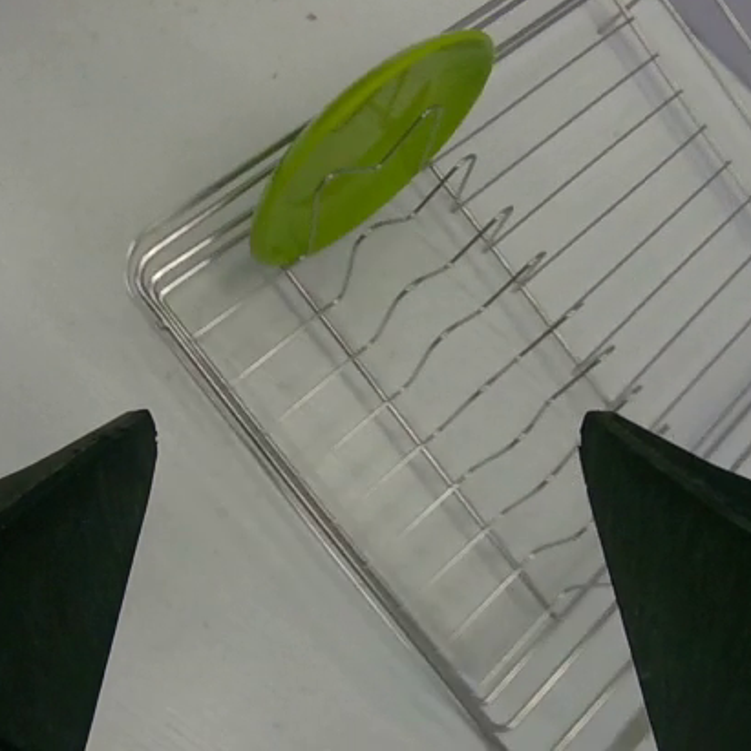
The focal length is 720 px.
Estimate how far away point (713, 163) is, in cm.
51.7
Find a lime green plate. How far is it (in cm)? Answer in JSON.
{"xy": [357, 156], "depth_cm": 31.7}
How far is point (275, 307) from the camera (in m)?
0.40
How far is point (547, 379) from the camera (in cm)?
44.8
